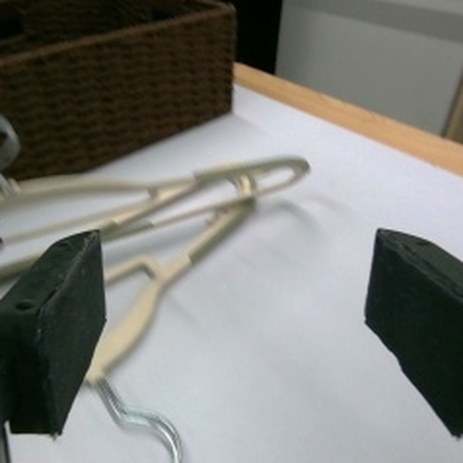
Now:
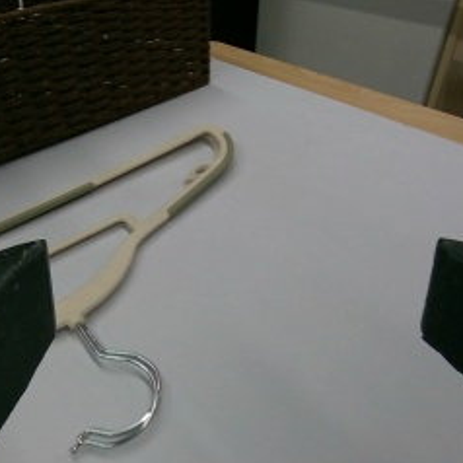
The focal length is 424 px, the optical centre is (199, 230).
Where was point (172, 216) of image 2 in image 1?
[193, 262]
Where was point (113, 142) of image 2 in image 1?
[135, 176]
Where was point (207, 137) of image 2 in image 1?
[230, 174]
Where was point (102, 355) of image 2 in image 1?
[122, 415]
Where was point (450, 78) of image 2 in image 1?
out of view
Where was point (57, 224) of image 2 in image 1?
hidden
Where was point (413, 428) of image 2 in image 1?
out of view
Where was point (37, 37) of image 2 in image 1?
[64, 74]
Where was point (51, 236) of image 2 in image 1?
hidden
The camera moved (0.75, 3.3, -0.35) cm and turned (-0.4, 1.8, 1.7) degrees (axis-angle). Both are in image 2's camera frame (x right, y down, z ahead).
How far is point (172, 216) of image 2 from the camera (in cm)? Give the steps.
In image 1: (193, 262)
Lens distortion: small
With the camera's turn undone = (193, 262) rotated by (0.4, -1.8, -1.7) degrees = (181, 259)
Shift in y = 259 - 216 = 43 px
Pixels from centre = 259 - 230 = 29 px
Depth = (focal length × move down - pixels from centre × move ahead) / shift = (424 × 3.3 - 29 × (-0.35)) / 43 = (1399.2 - (-10.15)) / 43 = 1409.35 / 43 = 32.8 cm
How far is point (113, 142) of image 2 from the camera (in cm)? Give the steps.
In image 1: (135, 176)
Lens distortion: small
With the camera's turn undone = (135, 176) rotated by (0.4, -1.8, -1.7) degrees = (120, 175)
Shift in y = 175 - 142 = 33 px
Pixels from centre = 175 - 230 = -55 px
Depth = (focal length × move down - pixels from centre × move ahead) / shift = (424 × 3.3 - (-55) × (-0.35)) / 33 = (1399.2 - 19.25) / 33 = 1379.95 / 33 = 41.8 cm
